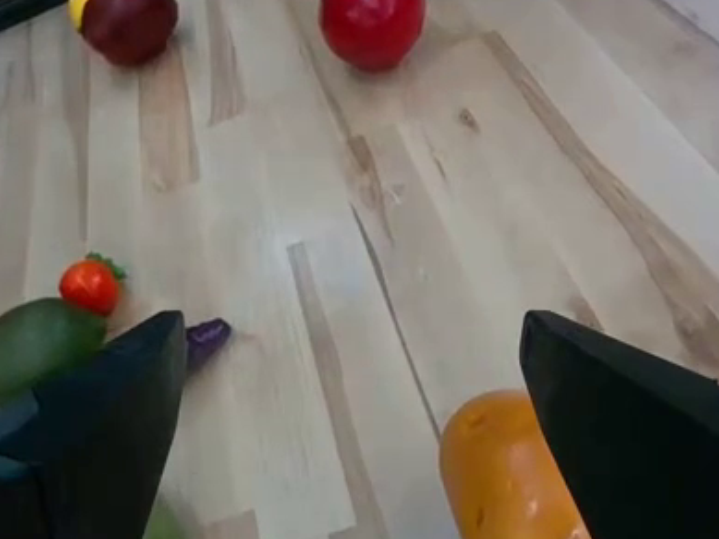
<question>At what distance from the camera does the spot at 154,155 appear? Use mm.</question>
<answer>419</answer>
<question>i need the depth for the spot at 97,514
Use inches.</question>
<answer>2.8</answer>
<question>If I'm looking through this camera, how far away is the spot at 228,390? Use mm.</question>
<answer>306</answer>
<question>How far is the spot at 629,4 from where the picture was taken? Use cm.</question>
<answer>38.4</answer>
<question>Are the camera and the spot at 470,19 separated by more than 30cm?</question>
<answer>yes</answer>
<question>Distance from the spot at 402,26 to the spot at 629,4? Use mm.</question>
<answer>146</answer>
